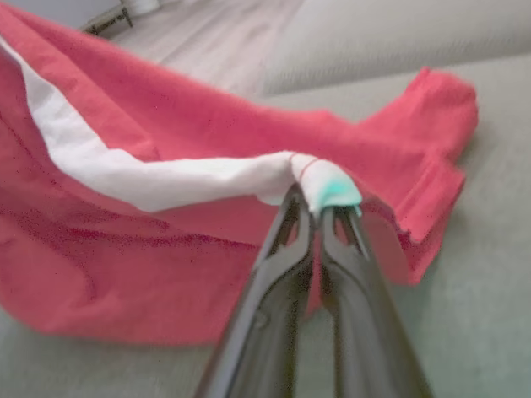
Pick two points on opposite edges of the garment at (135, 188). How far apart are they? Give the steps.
Physical size: about 12.5 cm
Endpoints: (105, 338), (160, 68)
Apparent size = sqrt((160 - 105)^2 + (338 - 68)^2) = 276 px
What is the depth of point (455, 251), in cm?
18.4
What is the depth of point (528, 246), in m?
0.18
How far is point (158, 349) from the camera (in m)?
0.18
